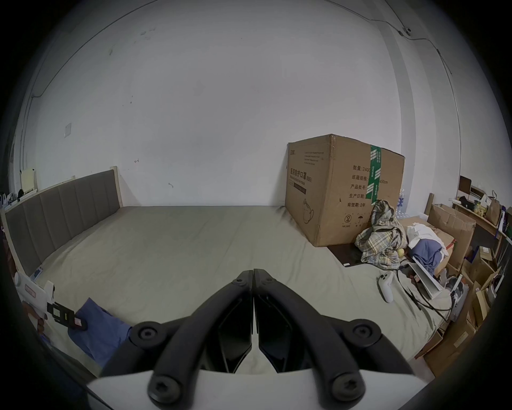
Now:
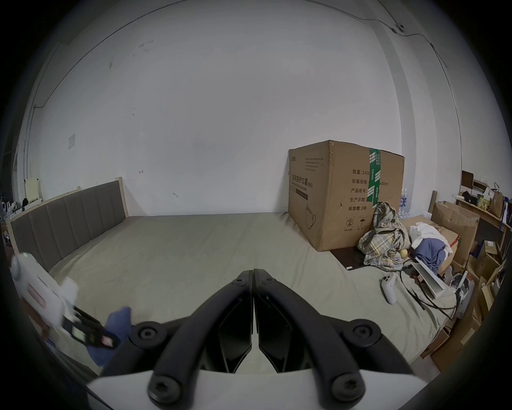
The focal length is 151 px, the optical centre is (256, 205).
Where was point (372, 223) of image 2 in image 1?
[370, 220]
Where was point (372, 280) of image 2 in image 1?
[369, 278]
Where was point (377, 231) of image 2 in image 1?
[375, 229]
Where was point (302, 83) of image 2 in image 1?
[305, 77]
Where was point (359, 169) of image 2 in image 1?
[359, 165]
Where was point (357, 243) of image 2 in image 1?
[354, 240]
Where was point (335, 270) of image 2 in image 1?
[332, 267]
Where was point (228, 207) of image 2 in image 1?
[224, 199]
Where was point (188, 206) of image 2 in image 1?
[184, 197]
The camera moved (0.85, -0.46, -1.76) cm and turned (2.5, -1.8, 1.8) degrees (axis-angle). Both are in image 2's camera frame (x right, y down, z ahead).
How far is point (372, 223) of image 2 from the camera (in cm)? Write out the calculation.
Match in image 1: (370, 220)
Lens distortion: too large to triangulate
Estimated depth ≈ 62.4 cm
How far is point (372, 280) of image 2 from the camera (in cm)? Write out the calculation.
Match in image 1: (369, 278)
Lens distortion: too large to triangulate
Estimated depth ≈ 41.9 cm
